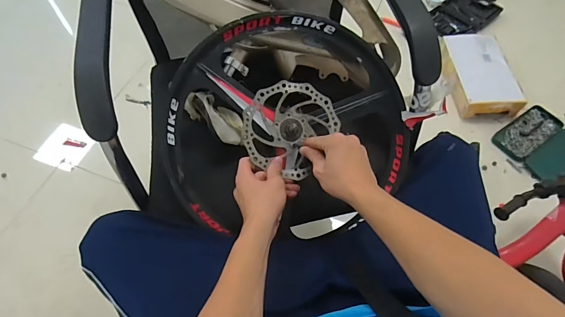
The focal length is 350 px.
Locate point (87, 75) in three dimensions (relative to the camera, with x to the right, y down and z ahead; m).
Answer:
(-0.271, -0.115, 0.497)

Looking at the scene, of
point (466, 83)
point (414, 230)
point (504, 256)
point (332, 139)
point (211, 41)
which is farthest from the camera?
point (466, 83)

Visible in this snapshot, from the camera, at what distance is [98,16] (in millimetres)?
547

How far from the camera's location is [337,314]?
0.410m

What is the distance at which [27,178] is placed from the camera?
3.883 ft

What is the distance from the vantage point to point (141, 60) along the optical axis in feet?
4.500

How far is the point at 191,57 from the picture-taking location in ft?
1.943

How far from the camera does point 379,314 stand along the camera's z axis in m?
0.390

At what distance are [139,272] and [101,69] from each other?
29.6 cm

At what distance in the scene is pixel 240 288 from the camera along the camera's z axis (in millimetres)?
367

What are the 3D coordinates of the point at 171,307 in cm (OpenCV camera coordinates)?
(-15.3, 20.6, 47.8)

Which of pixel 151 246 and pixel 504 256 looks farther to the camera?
pixel 504 256

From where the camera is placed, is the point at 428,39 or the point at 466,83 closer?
the point at 428,39

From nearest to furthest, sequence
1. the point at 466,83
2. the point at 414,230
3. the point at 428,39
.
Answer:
the point at 414,230 < the point at 428,39 < the point at 466,83

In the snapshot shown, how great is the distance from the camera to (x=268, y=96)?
55.6 centimetres

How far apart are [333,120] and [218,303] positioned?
0.327m

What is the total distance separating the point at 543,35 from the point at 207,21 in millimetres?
1469

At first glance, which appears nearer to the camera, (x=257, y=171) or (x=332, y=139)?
(x=332, y=139)

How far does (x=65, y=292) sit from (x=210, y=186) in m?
0.760

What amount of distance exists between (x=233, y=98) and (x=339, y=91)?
0.280m

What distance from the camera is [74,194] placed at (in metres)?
1.166

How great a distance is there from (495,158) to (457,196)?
2.388ft

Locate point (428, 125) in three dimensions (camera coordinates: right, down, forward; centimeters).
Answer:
(54.5, -12.2, 131.0)
